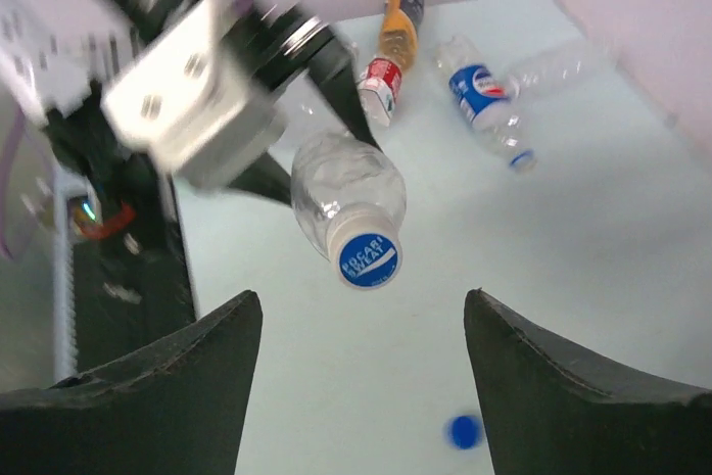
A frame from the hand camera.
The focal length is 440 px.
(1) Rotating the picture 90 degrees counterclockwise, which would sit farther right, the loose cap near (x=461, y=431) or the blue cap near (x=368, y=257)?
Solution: The loose cap.
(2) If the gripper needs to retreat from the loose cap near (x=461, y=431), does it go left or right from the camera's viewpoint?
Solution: Left.
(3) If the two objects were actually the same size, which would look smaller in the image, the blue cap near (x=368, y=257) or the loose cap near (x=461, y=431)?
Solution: The loose cap.
